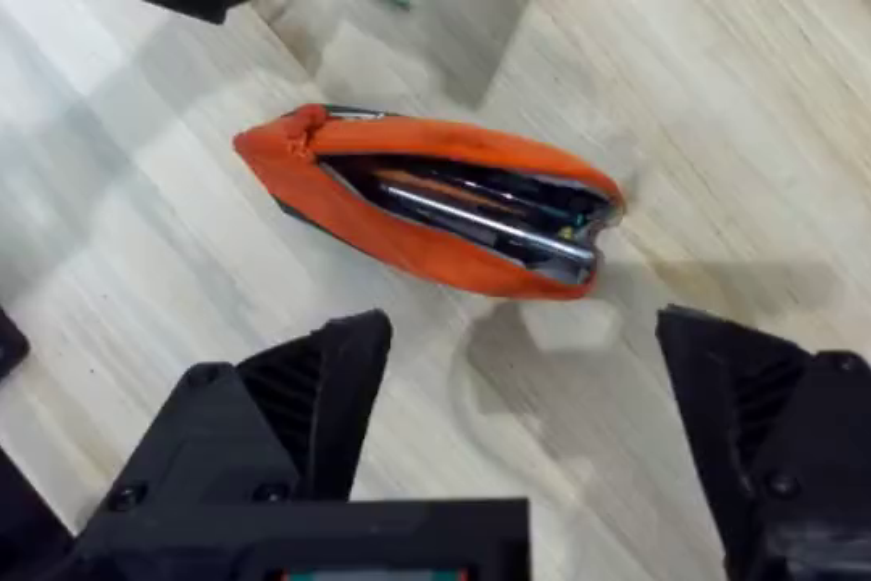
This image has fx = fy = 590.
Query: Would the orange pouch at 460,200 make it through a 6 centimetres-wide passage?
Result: No.
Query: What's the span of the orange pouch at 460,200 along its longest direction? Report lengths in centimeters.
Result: 21.9 centimetres.
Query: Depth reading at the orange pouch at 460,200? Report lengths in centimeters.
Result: 36.2 centimetres.
